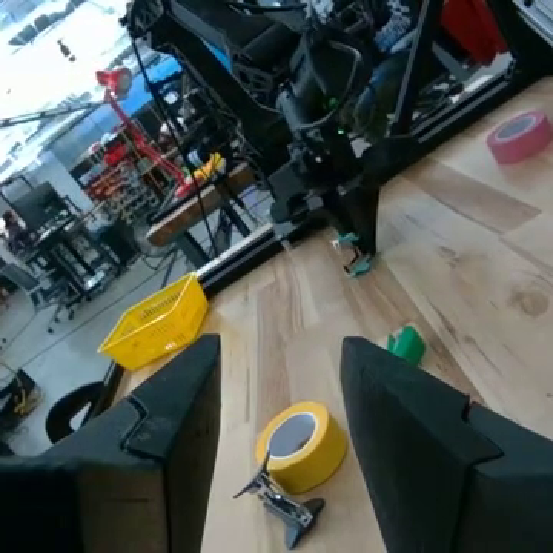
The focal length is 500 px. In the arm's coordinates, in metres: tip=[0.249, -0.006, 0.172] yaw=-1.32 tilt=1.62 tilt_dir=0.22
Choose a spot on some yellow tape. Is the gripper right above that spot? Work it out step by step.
Yellow tape: pixel (300, 446)
Spot straight below the gripper: below the image
Offset right in the image ≈ -0.069 m
Offset up in the image ≈ 0.195 m
Image right, in the arm's axes = (cos(yaw), sin(yaw)) = (cos(-1.32), sin(-1.32)) = (0.248, -0.969)
Image up, in the arm's axes = (-sin(yaw), cos(yaw)) = (0.969, 0.248)
Move = offset right × image right + offset up × image up = -0.069 × (0.248, -0.969) + 0.195 × (0.969, 0.248) = (0.172, 0.115) m
Target = tip + move = (0.249, -0.006) + (0.172, 0.115) = (0.421, 0.109) m
Length of the move = √(0.172² + 0.115²) = 0.207 m
Lined up (within 0.02 m)? 0.207 ≥ 0.02, so no
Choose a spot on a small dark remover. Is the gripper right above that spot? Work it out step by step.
Small dark remover: pixel (283, 503)
Spot straight below the gripper: below the image
Offset right in the image ≈ -0.094 m
Offset up in the image ≈ 0.170 m
Image right, in the arm's axes = (cos(yaw), sin(yaw)) = (cos(-1.32), sin(-1.32)) = (0.248, -0.969)
Image up, in the arm's axes = (-sin(yaw), cos(yaw)) = (0.969, 0.248)
Move = offset right × image right + offset up × image up = -0.094 × (0.248, -0.969) + 0.170 × (0.969, 0.248) = (0.141, 0.133) m
Target = tip + move = (0.249, -0.006) + (0.141, 0.133) = (0.390, 0.127) m
Length of the move = √(0.141² + 0.133²) = 0.194 m
Lined up (within 0.02 m)? 0.194 ≥ 0.02, so no
